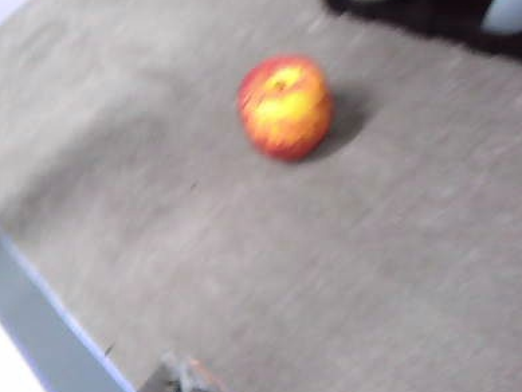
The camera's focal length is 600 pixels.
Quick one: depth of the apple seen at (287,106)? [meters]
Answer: 0.438 m
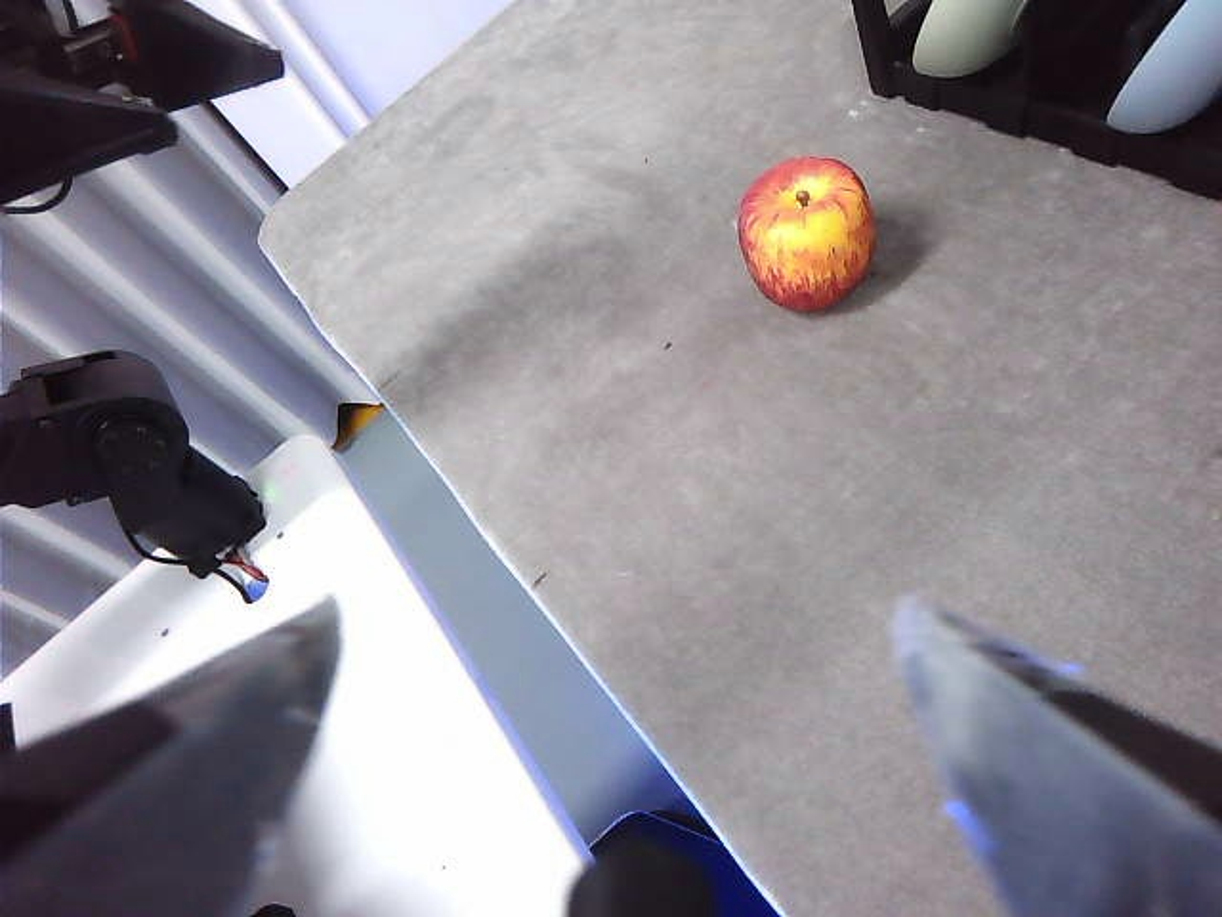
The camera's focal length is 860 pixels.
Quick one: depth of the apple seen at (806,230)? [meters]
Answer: 0.428 m
